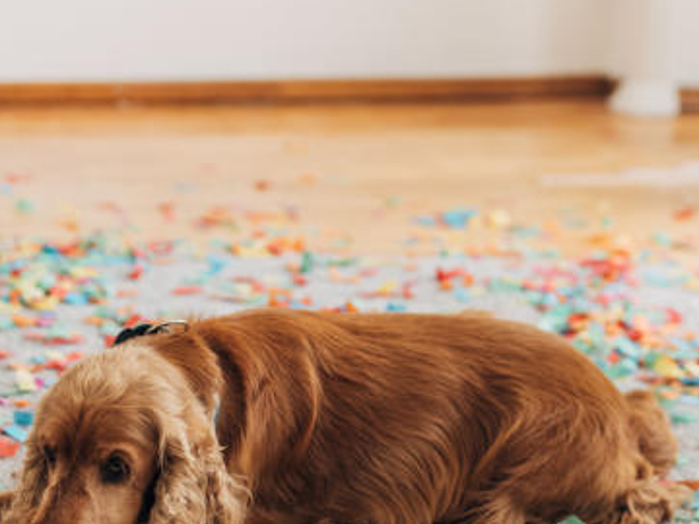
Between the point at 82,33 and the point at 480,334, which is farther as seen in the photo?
the point at 82,33

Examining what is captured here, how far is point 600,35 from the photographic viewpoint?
5061 mm

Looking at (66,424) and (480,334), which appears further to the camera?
(480,334)

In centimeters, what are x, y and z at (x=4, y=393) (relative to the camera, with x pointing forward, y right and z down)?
(240, -54, 21)

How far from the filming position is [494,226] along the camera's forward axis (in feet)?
11.6

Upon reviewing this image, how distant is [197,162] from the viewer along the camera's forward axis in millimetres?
4065

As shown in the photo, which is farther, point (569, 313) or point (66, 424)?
point (569, 313)

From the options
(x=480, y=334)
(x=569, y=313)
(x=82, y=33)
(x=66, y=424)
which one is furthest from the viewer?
(x=82, y=33)

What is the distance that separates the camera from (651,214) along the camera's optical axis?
369 centimetres

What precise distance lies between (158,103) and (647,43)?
1533 mm

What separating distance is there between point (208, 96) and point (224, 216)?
4.49 ft

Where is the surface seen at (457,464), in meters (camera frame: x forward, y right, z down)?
(1.96, 0.13, 0.26)

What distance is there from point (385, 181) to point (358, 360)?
2011mm

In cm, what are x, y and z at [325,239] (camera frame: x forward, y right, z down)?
(336, -5, -5)

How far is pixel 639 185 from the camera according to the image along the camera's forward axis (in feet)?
13.0

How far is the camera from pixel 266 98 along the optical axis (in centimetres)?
488

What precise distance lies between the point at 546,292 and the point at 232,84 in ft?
6.68

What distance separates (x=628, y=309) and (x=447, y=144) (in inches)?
58.8

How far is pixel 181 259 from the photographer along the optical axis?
316 centimetres

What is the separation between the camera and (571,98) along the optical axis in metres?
5.07

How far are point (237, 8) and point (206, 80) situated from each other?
246mm

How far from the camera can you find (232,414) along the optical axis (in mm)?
1813

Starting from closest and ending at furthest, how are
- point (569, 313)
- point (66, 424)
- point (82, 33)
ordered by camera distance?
point (66, 424) → point (569, 313) → point (82, 33)
